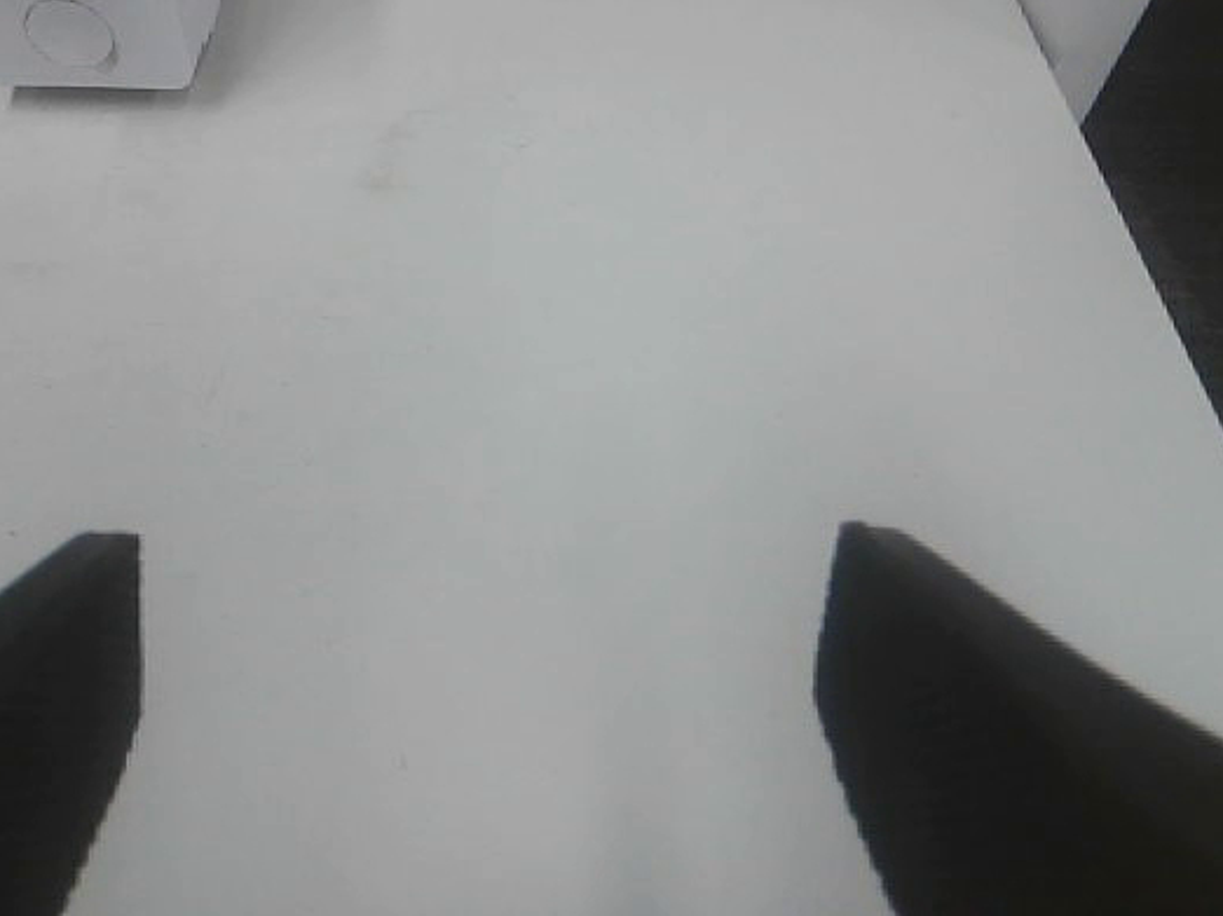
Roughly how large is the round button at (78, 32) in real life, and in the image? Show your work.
True size ≈ 3.5 cm
Endpoints: (26, 32), (111, 32)
Apparent size = 111 - 26 = 85 px
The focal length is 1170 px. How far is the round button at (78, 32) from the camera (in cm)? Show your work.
Distance from the camera = focal length · true size / apparent size = 1170 · 3.5 / 85 = 48.2 cm
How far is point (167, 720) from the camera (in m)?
0.353
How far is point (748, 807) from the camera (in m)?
0.336
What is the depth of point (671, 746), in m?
0.347
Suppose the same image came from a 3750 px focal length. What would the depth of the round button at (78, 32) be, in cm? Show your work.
Distance from the camera = focal length · true size / apparent size = 3750 · 3.5 / 85 = 154.4 cm
